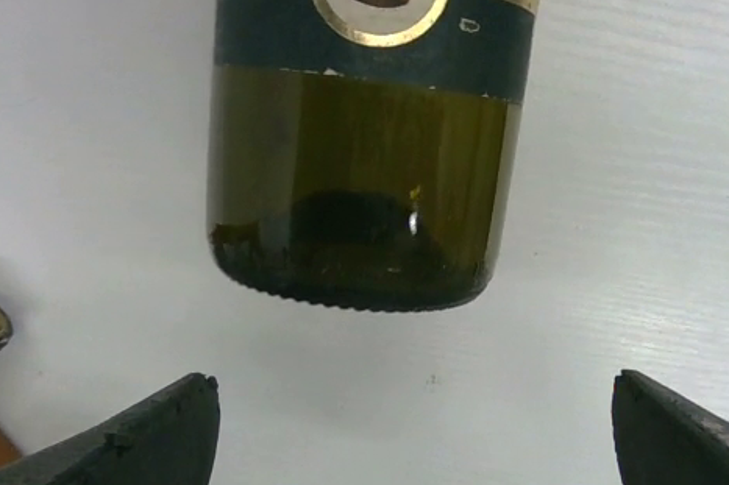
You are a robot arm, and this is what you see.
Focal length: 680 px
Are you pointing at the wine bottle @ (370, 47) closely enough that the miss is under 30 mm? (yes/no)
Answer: No.
